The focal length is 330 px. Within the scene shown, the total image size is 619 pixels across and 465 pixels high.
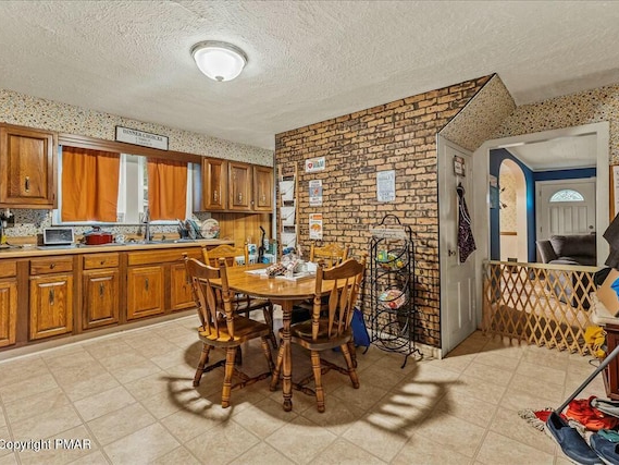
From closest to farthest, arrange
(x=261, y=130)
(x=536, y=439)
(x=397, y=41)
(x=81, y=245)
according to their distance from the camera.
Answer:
(x=536, y=439) → (x=397, y=41) → (x=81, y=245) → (x=261, y=130)

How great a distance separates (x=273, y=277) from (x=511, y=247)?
21.7 feet

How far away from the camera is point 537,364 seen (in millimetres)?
2814

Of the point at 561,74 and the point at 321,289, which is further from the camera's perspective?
the point at 561,74

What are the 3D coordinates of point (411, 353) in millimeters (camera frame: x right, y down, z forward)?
(903, 1074, 2952)

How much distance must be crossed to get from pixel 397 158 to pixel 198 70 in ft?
6.42

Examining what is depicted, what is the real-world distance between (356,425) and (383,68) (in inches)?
100

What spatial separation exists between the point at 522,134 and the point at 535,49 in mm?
1185

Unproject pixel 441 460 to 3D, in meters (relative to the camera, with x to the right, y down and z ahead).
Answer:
(0.66, 1.15, 1.69)

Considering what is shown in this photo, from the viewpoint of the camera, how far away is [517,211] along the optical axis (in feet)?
23.2

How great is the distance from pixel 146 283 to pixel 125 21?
2611 mm

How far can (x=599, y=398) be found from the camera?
7.43 feet

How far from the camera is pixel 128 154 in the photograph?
12.9ft

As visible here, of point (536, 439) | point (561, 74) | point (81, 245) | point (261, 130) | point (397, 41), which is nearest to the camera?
point (536, 439)

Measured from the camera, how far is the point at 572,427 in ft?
6.26

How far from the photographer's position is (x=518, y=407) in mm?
2162

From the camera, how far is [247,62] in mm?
2524

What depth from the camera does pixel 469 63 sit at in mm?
2543

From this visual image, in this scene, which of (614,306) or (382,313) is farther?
(382,313)

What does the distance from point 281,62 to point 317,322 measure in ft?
6.41

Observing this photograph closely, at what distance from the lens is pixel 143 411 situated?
2076 mm

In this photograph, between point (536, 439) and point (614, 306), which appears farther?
point (614, 306)

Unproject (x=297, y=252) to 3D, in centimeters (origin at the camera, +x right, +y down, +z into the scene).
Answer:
(-12, 19, 310)
